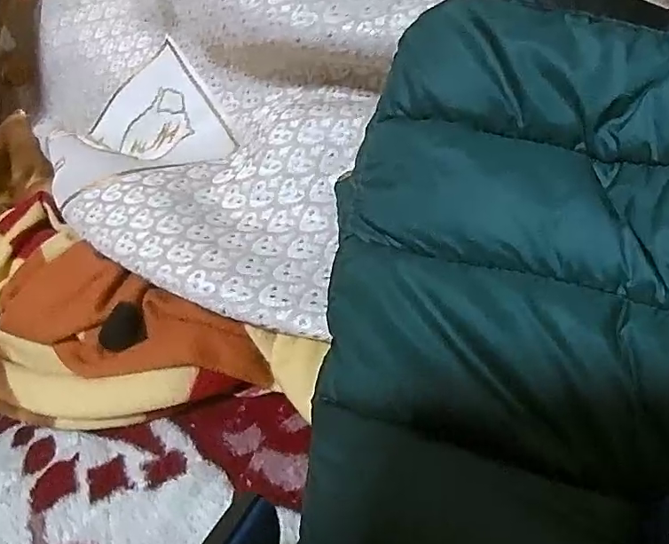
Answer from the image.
closer one? the cream patterned cover at 293,20 / pixel 477,123
Closer: pixel 477,123
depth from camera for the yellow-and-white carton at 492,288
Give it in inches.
I can't spot any yellow-and-white carton.
For this image, determine the depth of pixel 389,307. Give it in inches.
Its depth is about 4.8 in.
Say whether pixel 515,440 is located less than 3.2 in from the camera that shot this.
No.
